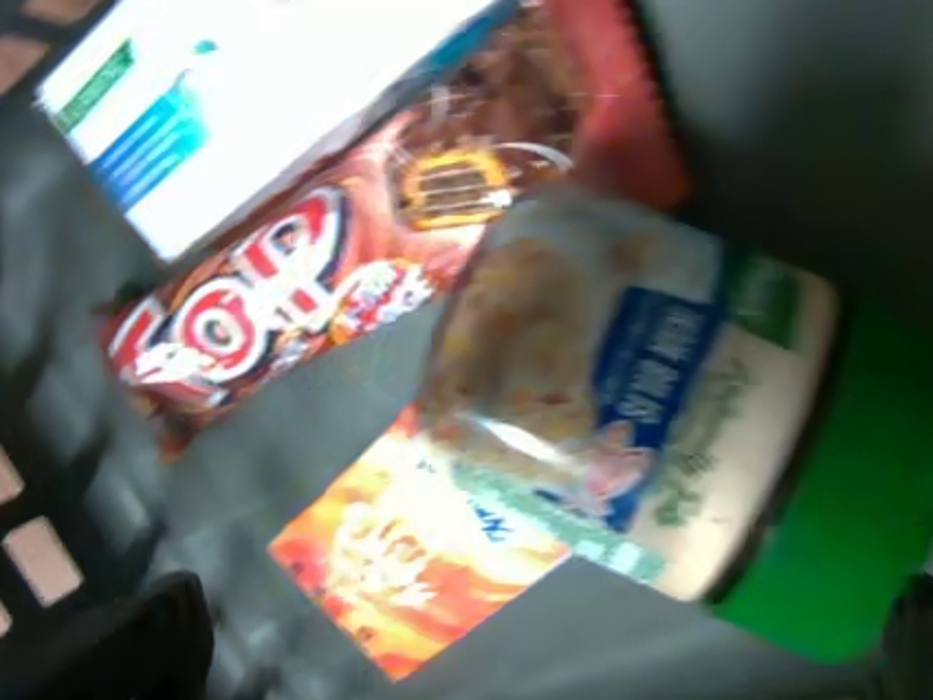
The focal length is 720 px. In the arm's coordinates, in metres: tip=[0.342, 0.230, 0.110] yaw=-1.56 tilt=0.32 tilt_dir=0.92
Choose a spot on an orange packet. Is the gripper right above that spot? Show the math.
Orange packet: pixel (408, 551)
Going straight down, the gripper lands at: (568, 540)
Offset right in the image ≈ -0.049 m
Offset up in the image ≈ -0.033 m
Image right, in the arm's axes = (cos(yaw), sin(yaw)) = (cos(-1.56), sin(-1.56)) = (0.011, -1.000)
Image up, in the arm's axes = (-sin(yaw), cos(yaw)) = (1.000, 0.011)
Move = offset right × image right + offset up × image up = -0.049 × (0.011, -1.000) + (-0.033) × (1.000, 0.011) = (-0.034, 0.049) m
New position = tip + move = (0.342, 0.230) + (-0.034, 0.049) = (0.308, 0.279) m
Length of the move = √((-0.034)² + 0.049²) = 0.060 m
Lined up (within 0.02 m)? 0.060 ≥ 0.02, so no
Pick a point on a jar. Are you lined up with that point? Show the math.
Jar: pixel (634, 406)
Going straight down, the gripper lands at: (568, 540)
Offset right in the image ≈ 0.010 m
Offset up in the image ≈ 0.024 m
Image right, in the arm's axes = (cos(yaw), sin(yaw)) = (cos(-1.56), sin(-1.56)) = (0.011, -1.000)
Image up, in the arm's axes = (-sin(yaw), cos(yaw)) = (1.000, 0.011)
Move = offset right × image right + offset up × image up = 0.010 × (0.011, -1.000) + 0.024 × (1.000, 0.011) = (0.024, -0.010) m
New position = tip + move = (0.342, 0.230) + (0.024, -0.010) = (0.366, 0.220) m
Length of the move = √(0.024² + (-0.010)²) = 0.026 m
Lined up (within 0.02 m)? 0.026 ≥ 0.02, so no
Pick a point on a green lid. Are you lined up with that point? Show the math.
Green lid: pixel (892, 513)
Going straight down, the gripper lands at: (568, 540)
Offset right in the image ≈ 0.048 m
Offset up in the image ≈ 0.008 m
Image right, in the arm's axes = (cos(yaw), sin(yaw)) = (cos(-1.56), sin(-1.56)) = (0.011, -1.000)
Image up, in the arm's axes = (-sin(yaw), cos(yaw)) = (1.000, 0.011)
Move = offset right × image right + offset up × image up = 0.048 × (0.011, -1.000) + 0.008 × (1.000, 0.011) = (0.009, -0.048) m
New position = tip + move = (0.342, 0.230) + (0.009, -0.048) = (0.351, 0.182) m
Length of the move = √(0.009² + (-0.048)²) = 0.049 m
Lined up (within 0.02 m)? 0.049 ≥ 0.02, so no
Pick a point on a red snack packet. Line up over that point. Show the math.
Red snack packet: pixel (306, 260)
Going straight down, the gripper lands at: (568, 540)
Offset right in the image ≈ -0.078 m
Offset up in the image ≈ 0.035 m
Image right, in the arm's axes = (cos(yaw), sin(yaw)) = (cos(-1.56), sin(-1.56)) = (0.011, -1.000)
Image up, in the arm's axes = (-sin(yaw), cos(yaw)) = (1.000, 0.011)
Move = offset right × image right + offset up × image up = -0.078 × (0.011, -1.000) + 0.035 × (1.000, 0.011) = (0.034, 0.078) m
New position = tip + move = (0.342, 0.230) + (0.034, 0.078) = (0.376, 0.308) m
Length of the move = √(0.034² + 0.078²) = 0.085 m
Lined up before the move (within 0.02 m)? 0.085 ≥ 0.02, so no
